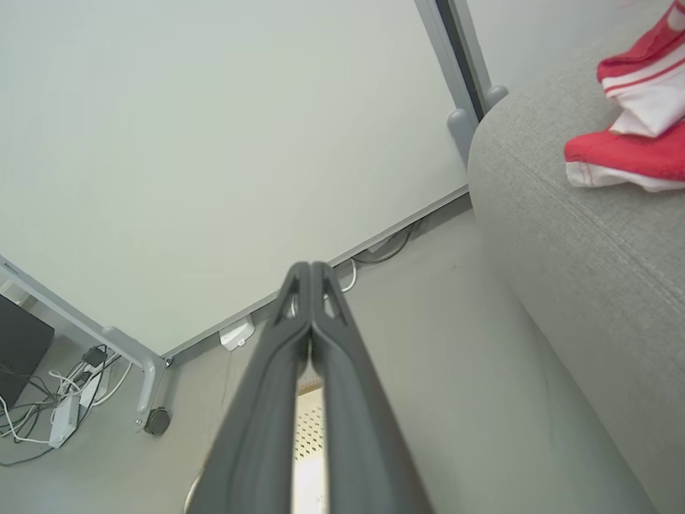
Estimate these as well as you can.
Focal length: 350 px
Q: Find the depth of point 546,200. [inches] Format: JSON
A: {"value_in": 11.8}
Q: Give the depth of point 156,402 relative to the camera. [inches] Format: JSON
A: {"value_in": 36.5}
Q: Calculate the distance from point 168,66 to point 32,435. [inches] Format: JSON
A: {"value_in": 55.2}
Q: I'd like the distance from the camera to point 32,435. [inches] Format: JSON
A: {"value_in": 44.4}
